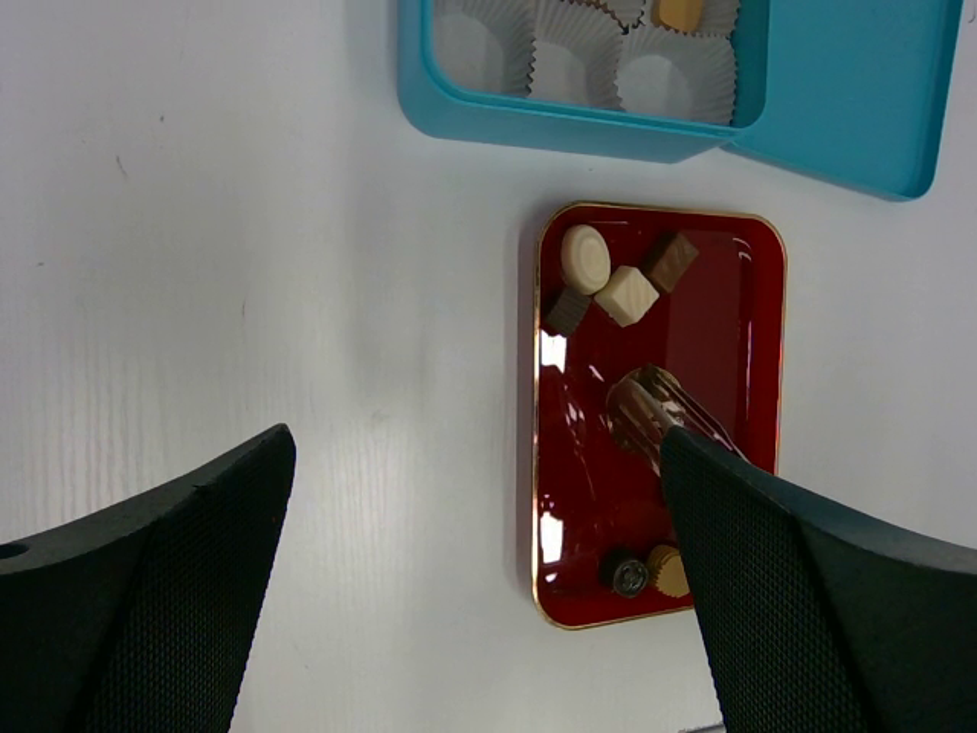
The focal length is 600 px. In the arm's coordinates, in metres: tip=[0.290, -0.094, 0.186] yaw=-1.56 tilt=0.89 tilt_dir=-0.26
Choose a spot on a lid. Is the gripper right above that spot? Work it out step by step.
Lid: pixel (860, 69)
Spot straight below the gripper: (377, 394)
Error right in the image ~ 0.320 m
Error up in the image ~ 0.212 m
Image right, in the arm's axes = (cos(yaw), sin(yaw)) = (cos(-1.56), sin(-1.56)) = (0.011, -1.000)
Image up, in the arm's axes = (-sin(yaw), cos(yaw)) = (1.000, 0.011)
Move = error right * image right + error up * image up = 0.320 * (0.011, -1.000) + 0.212 * (1.000, 0.011) = (0.216, -0.318) m
New position = tip + move = (0.290, -0.094) + (0.216, -0.318) = (0.506, -0.412) m
Length of the move = sqrt(0.216**2 + (-0.318)**2) = 0.384 m
Lined up (within 0.02 m)? 0.384 >= 0.02, so no
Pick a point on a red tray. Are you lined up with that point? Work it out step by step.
Red tray: pixel (713, 332)
Spot straight below the gripper: (377, 394)
Error right in the image ~ 0.208 m
Error up in the image ~ 0.035 m
Image right, in the arm's axes = (cos(yaw), sin(yaw)) = (cos(-1.56), sin(-1.56)) = (0.011, -1.000)
Image up, in the arm's axes = (-sin(yaw), cos(yaw)) = (1.000, 0.011)
Move = error right * image right + error up * image up = 0.208 * (0.011, -1.000) + 0.035 * (1.000, 0.011) = (0.037, -0.208) m
New position = tip + move = (0.290, -0.094) + (0.037, -0.208) = (0.327, -0.302) m
Length of the move = sqrt(0.037**2 + (-0.208)**2) = 0.211 m
Lined up (within 0.02 m)? 0.211 >= 0.02, so no
